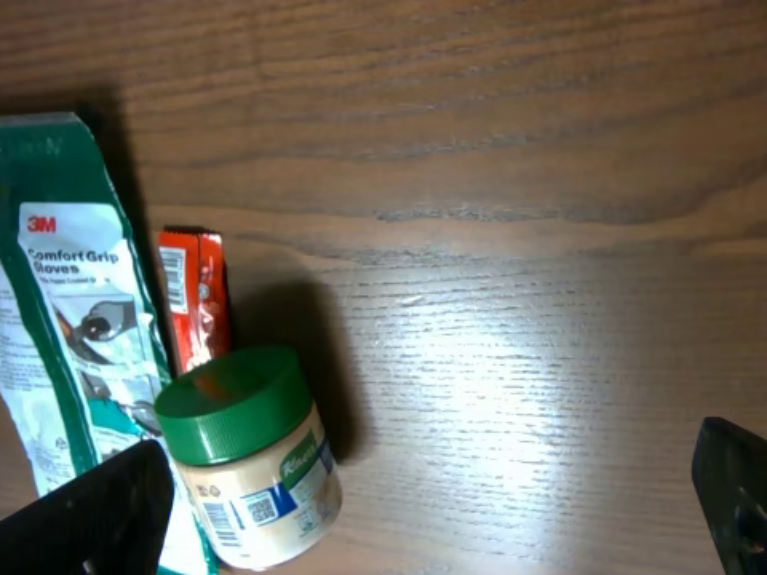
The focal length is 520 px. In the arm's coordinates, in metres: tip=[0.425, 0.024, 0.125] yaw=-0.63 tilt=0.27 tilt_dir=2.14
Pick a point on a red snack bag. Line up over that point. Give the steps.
Red snack bag: at (190, 249)
Spot straight below the gripper: (500, 267)
Offset right in the image ≈ -0.149 m
Offset up in the image ≈ -0.001 m
Image right, in the arm's axes = (cos(yaw), sin(yaw)) = (cos(-0.63), sin(-0.63)) = (0.808, -0.589)
Image up, in the arm's axes = (-sin(yaw), cos(yaw)) = (0.589, 0.808)
Move = offset right × image right + offset up × image up = -0.149 × (0.808, -0.589) + (-0.001) × (0.589, 0.808) = (-0.121, 0.087) m
Goal = tip + move = (0.425, 0.024) + (-0.121, 0.087) = (0.304, 0.111) m
Length of the move = √((-0.121)² + 0.087²) = 0.149 m
Already lined up (within 0.02 m)? 0.149 ≥ 0.02, so no
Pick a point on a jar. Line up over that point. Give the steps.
Jar: at (237, 409)
Spot straight below the gripper: (500, 267)
Offset right in the image ≈ -0.098 m
Offset up in the image ≈ -0.053 m
Image right, in the arm's axes = (cos(yaw), sin(yaw)) = (cos(-0.63), sin(-0.63)) = (0.808, -0.589)
Image up, in the arm's axes = (-sin(yaw), cos(yaw)) = (0.589, 0.808)
Move = offset right × image right + offset up × image up = -0.098 × (0.808, -0.589) + (-0.053) × (0.589, 0.808) = (-0.110, 0.015) m
Goal = tip + move = (0.425, 0.024) + (-0.110, 0.015) = (0.315, 0.039) m
Length of the move = √((-0.110)² + 0.015²) = 0.111 m
Already lined up (within 0.02 m)? 0.111 ≥ 0.02, so no
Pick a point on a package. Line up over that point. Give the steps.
Package: at (31, 216)
Spot straight below the gripper: (500, 267)
Offset right in the image ≈ -0.233 m
Offset up in the image ≈ 0.014 m
Image right, in the arm's axes = (cos(yaw), sin(yaw)) = (cos(-0.63), sin(-0.63)) = (0.808, -0.589)
Image up, in the arm's axes = (-sin(yaw), cos(yaw)) = (0.589, 0.808)
Move = offset right × image right + offset up × image up = -0.233 × (0.808, -0.589) + 0.014 × (0.589, 0.808) = (-0.180, 0.149) m
Goal = tip + move = (0.425, 0.024) + (-0.180, 0.149) = (0.245, 0.173) m
Length of the move = √((-0.180)² + 0.149²) = 0.234 m
Already lined up (within 0.02 m)? 0.234 ≥ 0.02, so no
